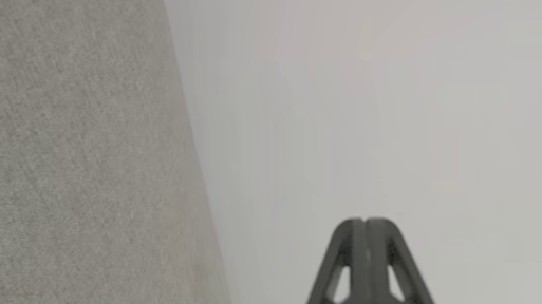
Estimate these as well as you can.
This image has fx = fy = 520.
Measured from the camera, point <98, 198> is 0.283m away.
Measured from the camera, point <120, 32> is 0.312m away.
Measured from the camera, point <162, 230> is 0.359m away.
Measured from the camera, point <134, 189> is 0.320m away.
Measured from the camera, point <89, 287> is 0.272m away.
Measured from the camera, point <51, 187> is 0.247m away.
